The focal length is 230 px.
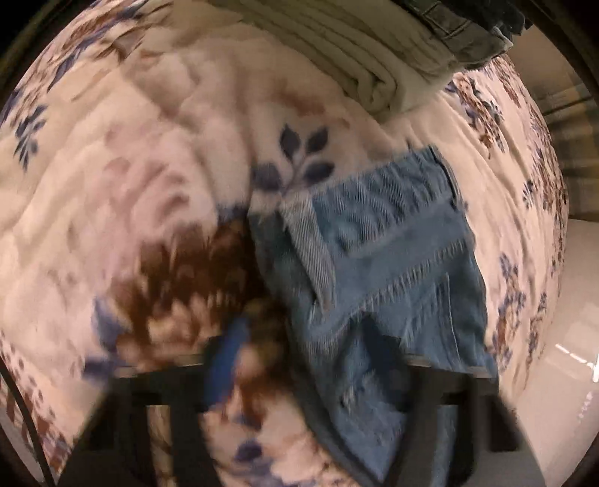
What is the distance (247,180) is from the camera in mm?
143

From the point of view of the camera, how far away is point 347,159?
0.16 m

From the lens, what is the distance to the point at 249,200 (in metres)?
0.14

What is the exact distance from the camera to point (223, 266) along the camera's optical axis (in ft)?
0.45

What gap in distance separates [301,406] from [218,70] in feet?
0.89

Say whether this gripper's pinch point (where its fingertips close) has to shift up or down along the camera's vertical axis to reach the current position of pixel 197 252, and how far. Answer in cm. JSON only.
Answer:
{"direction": "up", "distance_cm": 3.7}

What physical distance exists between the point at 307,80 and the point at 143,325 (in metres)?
0.22

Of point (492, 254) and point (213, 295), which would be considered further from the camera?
point (492, 254)

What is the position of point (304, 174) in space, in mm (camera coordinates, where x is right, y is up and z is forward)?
(2, 56, 152)

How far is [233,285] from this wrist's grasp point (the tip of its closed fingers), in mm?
45

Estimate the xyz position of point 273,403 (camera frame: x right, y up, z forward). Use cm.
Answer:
(-2.0, -10.7, 14.1)

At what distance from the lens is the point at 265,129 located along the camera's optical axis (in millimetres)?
145

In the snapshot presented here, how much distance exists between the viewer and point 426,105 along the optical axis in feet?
0.63

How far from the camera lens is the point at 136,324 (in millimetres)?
116

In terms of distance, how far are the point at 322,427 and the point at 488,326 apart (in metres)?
0.27

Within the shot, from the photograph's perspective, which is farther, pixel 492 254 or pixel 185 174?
pixel 492 254

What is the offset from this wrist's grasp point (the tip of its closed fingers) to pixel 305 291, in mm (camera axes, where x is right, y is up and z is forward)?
(3, 17, -18)

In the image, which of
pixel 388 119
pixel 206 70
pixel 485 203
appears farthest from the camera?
pixel 485 203

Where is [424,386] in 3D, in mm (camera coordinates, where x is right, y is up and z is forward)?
(42, -45, 61)

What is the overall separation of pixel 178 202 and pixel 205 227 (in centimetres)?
2.6

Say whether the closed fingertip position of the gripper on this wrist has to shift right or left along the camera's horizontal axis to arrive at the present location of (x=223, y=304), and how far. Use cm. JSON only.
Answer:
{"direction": "left", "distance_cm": 4.8}

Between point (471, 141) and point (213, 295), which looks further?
point (471, 141)

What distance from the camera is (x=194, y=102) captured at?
0.427 ft

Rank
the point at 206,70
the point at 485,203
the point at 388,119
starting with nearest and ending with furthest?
1. the point at 206,70
2. the point at 388,119
3. the point at 485,203

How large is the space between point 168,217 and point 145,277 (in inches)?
1.66

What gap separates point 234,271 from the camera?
14.0 centimetres

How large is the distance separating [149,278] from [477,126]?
0.43 meters
